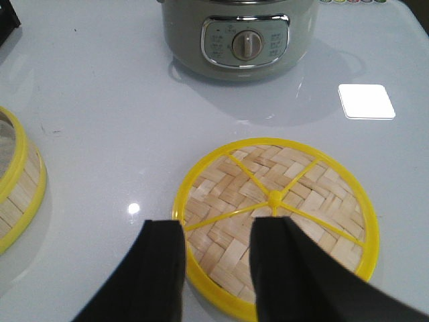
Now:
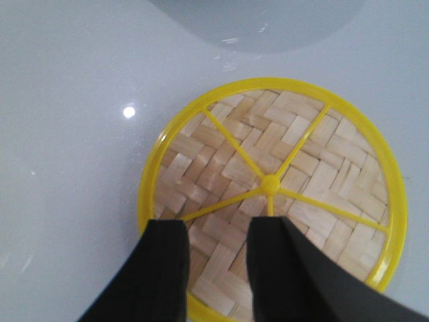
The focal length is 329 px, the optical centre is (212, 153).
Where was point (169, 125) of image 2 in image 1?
[201, 161]
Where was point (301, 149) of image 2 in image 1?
[298, 181]
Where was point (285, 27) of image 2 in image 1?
[287, 112]
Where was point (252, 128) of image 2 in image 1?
[262, 166]
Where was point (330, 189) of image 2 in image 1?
[319, 209]
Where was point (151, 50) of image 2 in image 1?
[189, 117]
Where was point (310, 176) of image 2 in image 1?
[304, 198]
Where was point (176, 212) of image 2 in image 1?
[202, 217]
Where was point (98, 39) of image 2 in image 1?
[152, 107]
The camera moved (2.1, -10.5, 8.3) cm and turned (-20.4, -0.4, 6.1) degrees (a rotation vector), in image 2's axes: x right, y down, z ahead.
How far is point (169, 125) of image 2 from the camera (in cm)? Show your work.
Match in image 1: (201, 161)
Lens distortion: small
Corrected for the turn = (201, 161) rotated by (20.4, 0.4, -6.1) degrees = (197, 41)
Parallax in y = 41 - 125 = -84 px
Pixels from centre = 41 - 153 = -112 px
Depth = (focal length × move down - pixels from centre × move ahead) / parallax = (329 × (-10.5) - (-112) × 8.3) / (-84) = (-3454.5 - (-929.6)) / (-84) = -2524.9 / (-84) = 30.1 cm
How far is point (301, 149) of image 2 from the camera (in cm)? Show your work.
Match in image 1: (298, 181)
Lens distortion: small
Corrected for the turn = (298, 181) rotated by (20.4, 0.4, -6.1) degrees = (300, 52)
Parallax in y = 52 - 149 = -97 px
Pixels from centre = 52 - 153 = -101 px
Depth = (focal length × move down - pixels from centre × move ahead) / parallax = (329 × (-10.5) - (-101) × 8.3) / (-97) = (-3454.5 - (-838.3)) / (-97) = -2616.2 / (-97) = 27.0 cm
